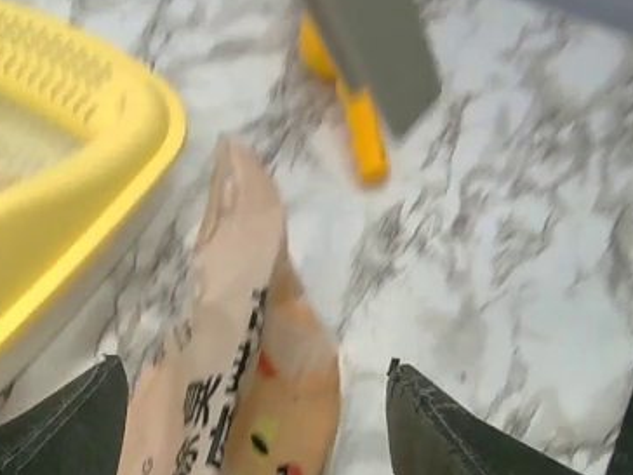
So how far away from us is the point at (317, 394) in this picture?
roughly 359mm
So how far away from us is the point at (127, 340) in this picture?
roughly 474mm
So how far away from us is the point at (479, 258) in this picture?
roughly 531mm
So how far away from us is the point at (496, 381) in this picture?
roughly 472mm
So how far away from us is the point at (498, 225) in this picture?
roughly 550mm
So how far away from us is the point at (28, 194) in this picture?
roughly 380mm
